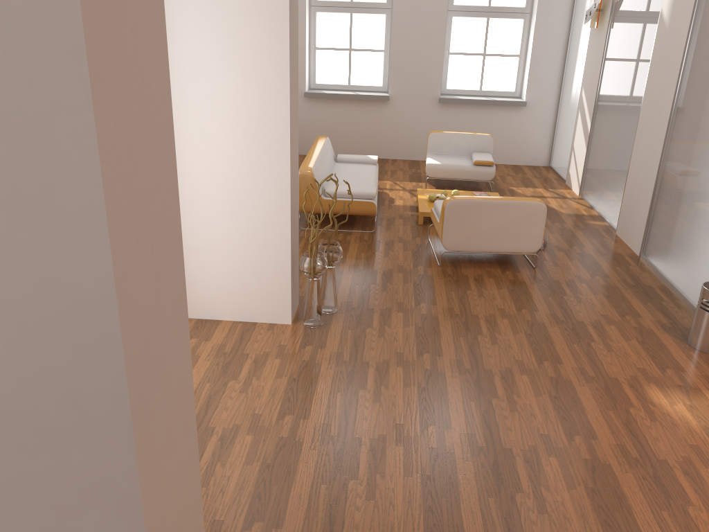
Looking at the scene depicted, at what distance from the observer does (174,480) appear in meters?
2.09

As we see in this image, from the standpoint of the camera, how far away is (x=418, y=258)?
5.84m

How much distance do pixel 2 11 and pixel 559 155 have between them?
895 centimetres

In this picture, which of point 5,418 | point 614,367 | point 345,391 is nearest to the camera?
point 5,418

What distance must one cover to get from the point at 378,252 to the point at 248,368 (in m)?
2.36

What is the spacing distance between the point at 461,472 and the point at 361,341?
55.0 inches

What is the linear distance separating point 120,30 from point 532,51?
346 inches

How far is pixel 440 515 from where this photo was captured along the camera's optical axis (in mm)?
2803

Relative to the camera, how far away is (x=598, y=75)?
7.63 m

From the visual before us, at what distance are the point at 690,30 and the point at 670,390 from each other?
3.28 meters

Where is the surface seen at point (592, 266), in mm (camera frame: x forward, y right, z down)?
(5788, 2242, 3)

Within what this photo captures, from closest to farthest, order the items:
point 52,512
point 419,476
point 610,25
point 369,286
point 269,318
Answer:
point 52,512 < point 419,476 < point 269,318 < point 369,286 < point 610,25

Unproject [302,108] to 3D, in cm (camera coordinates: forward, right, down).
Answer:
(978, -82, -251)

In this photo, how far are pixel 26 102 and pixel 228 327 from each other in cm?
313

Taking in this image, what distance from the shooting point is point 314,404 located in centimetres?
357

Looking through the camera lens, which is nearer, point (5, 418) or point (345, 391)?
point (5, 418)

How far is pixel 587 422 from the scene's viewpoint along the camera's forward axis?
3.50 meters

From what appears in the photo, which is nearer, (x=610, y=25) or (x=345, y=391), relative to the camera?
(x=345, y=391)

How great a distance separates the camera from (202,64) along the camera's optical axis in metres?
3.86

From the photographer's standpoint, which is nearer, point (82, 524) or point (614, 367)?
point (82, 524)

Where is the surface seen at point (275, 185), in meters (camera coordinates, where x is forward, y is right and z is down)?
(4.12, -0.53, -0.54)

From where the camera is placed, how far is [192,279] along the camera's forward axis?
174 inches

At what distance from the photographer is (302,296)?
16.2 ft
